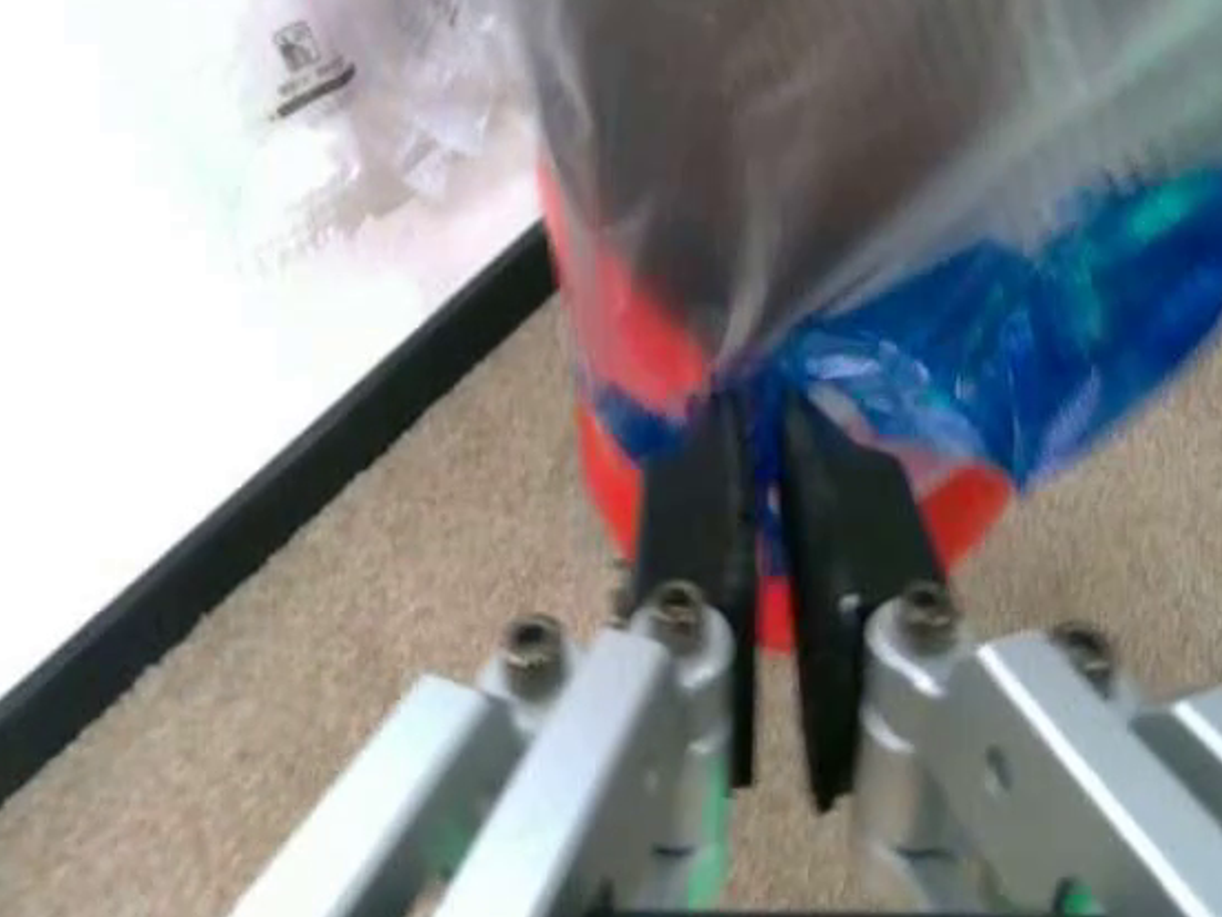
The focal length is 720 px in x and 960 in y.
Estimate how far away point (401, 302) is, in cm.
50.5
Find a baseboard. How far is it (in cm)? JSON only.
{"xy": [149, 621], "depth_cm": 47.5}
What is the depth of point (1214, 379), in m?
0.498
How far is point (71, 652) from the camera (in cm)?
44.8
